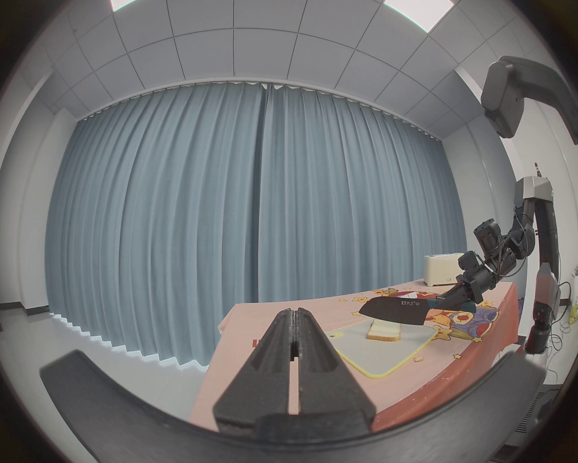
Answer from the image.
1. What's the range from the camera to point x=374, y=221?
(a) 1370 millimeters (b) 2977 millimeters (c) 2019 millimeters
(a) 1370 millimeters
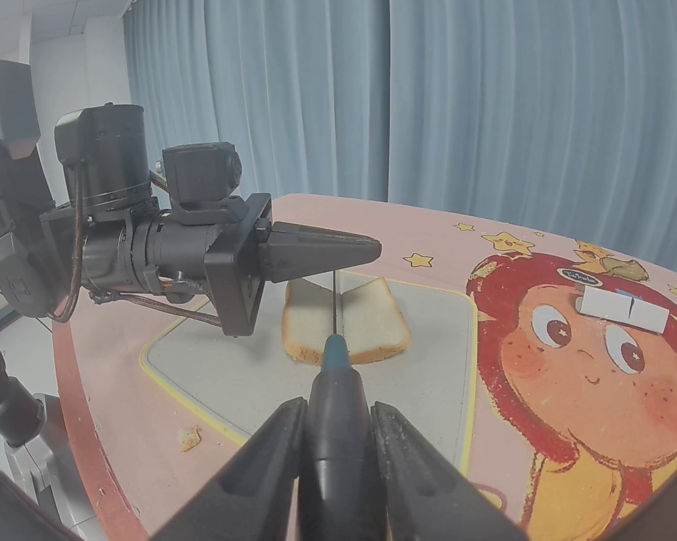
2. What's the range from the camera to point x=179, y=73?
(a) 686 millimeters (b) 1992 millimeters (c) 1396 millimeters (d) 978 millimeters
(c) 1396 millimeters
